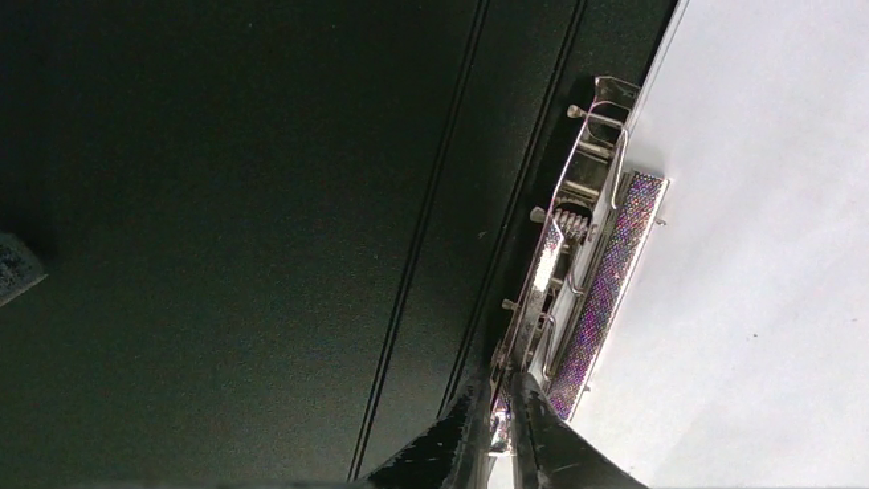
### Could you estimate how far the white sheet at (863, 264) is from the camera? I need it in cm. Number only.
14.7

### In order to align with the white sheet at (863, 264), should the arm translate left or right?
right

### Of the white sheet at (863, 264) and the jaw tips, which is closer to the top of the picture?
the white sheet at (863, 264)

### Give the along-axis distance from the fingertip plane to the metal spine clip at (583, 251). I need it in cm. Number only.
2.1

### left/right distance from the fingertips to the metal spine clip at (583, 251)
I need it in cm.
right by 2.1

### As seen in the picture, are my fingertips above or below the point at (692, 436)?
above

